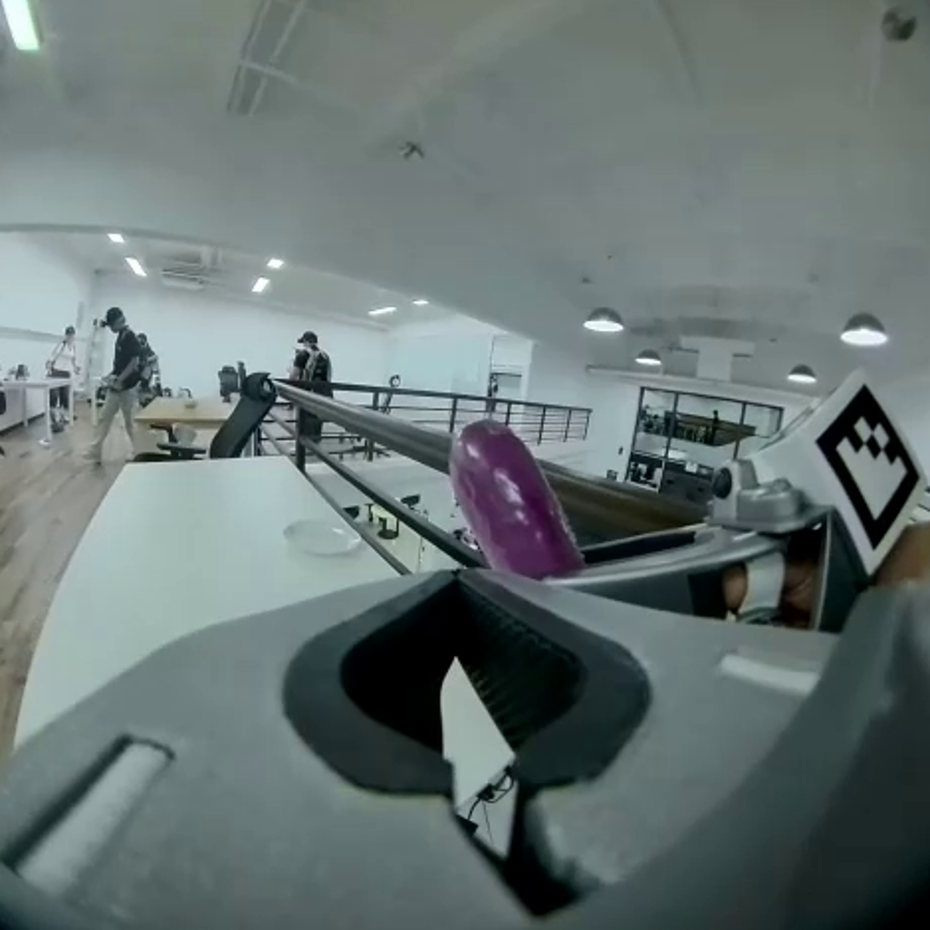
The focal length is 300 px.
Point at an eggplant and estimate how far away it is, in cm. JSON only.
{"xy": [514, 498], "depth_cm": 14.4}
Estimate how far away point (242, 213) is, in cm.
194.8
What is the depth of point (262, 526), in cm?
61.8
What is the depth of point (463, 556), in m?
0.60
